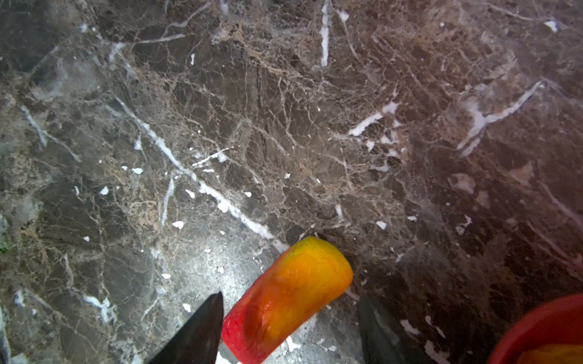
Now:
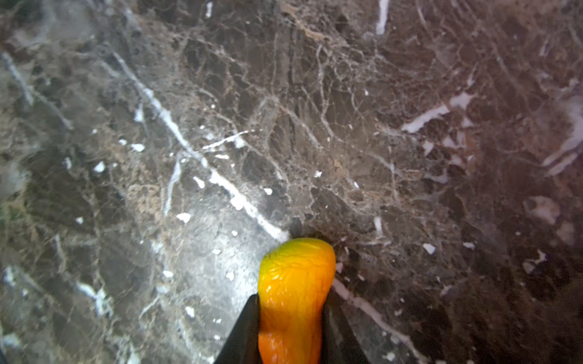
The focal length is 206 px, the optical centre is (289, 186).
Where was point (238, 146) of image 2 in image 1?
[221, 160]
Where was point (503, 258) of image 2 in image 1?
[440, 225]
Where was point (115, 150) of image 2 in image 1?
[118, 175]
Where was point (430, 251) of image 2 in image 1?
[382, 227]
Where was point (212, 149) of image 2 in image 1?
[200, 165]
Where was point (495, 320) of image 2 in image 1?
[441, 277]
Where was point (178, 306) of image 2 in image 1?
[176, 304]
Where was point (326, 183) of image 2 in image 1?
[295, 182]
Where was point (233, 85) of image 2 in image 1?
[214, 113]
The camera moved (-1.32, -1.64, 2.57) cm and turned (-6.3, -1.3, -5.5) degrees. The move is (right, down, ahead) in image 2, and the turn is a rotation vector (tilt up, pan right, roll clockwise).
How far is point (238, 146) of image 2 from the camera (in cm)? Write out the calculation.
In image 1: (221, 160)
Lens distortion: small
With the camera's turn undone = (221, 160) rotated by (6.3, 1.3, 5.5) degrees = (229, 131)
Shift in y = 131 - 146 = -15 px
Pixels from centre = 131 - 186 = -55 px
Depth = (focal length · move down - pixels from centre · move ahead) / shift = (206 · (-1.64) - (-55) · 2.57) / (-15) = (-337.84 - (-141.35)) / (-15) = -196.49 / (-15) = 13.1 cm
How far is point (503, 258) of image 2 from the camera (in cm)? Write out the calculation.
In image 1: (440, 225)
Lens distortion: small
With the camera's turn undone = (440, 225) rotated by (6.3, 1.3, 5.5) degrees = (441, 217)
Shift in x = 441 - 503 = -62 px
Pixels from centre = 441 - 289 = 152 px
Depth = (focal length · move right - pixels from centre · move ahead) / shift = (206 · (-1.32) - 152 · 2.57) / (-62) = (-271.92 - 390.64) / (-62) = -662.56 / (-62) = 10.7 cm
